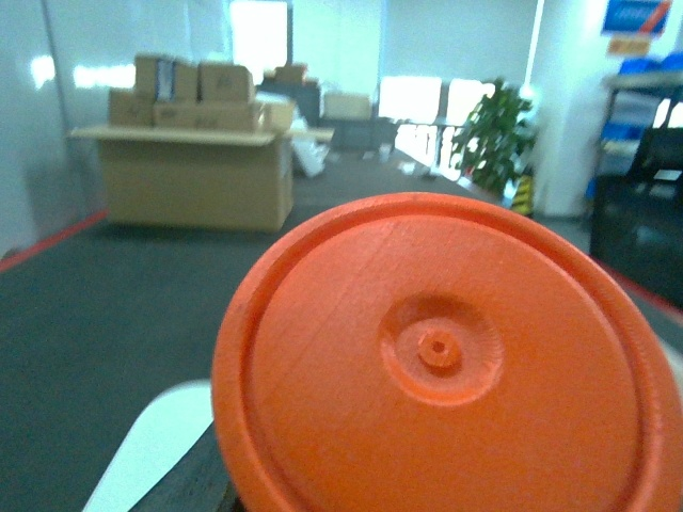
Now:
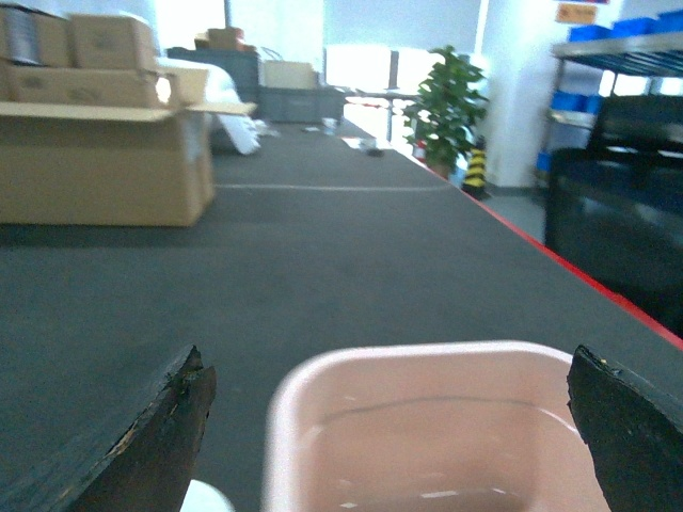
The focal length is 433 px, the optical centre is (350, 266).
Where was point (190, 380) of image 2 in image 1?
on the gripper
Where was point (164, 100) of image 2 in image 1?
[263, 128]
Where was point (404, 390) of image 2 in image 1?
hidden
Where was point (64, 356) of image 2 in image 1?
[205, 316]
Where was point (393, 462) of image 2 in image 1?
hidden
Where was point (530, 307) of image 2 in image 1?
hidden
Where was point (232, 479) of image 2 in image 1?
hidden
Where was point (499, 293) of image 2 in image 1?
hidden
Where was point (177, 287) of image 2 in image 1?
hidden
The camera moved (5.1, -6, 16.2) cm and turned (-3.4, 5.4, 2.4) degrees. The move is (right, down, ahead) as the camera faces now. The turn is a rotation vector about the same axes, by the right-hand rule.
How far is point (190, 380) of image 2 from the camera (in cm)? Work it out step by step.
Same point in image 1: it moves with the camera, so can't triangulate
Depth: about 8.8 cm
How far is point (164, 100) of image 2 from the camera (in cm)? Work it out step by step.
Same point in image 1: (263, 128)
Lens distortion: small
Corrected for the turn = (263, 128) rotated by (3.4, -5.4, -2.4) degrees = (211, 100)
Shift in x = 211 - 164 = 47 px
Pixels from centre = 211 - 350 = -139 px
Depth = (focal length * move right - pixels from centre * move ahead) / shift = (433 * 5.1 - (-139) * 16.2) / 47 = (2208.3 - (-2251.8)) / 47 = 4460.1 / 47 = 94.9 cm
